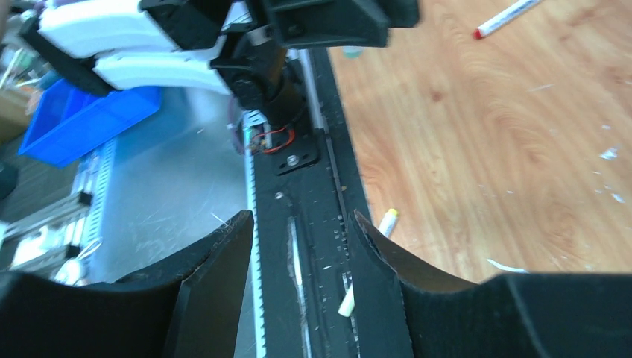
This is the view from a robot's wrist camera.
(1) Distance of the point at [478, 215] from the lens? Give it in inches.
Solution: 12.4 inches
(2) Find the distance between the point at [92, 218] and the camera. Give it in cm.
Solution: 61.2 centimeters
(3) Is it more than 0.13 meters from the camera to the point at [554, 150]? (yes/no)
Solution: Yes
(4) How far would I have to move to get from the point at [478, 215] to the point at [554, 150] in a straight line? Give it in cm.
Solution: 9.5 centimeters
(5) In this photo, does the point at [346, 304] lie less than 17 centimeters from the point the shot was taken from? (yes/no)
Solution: No
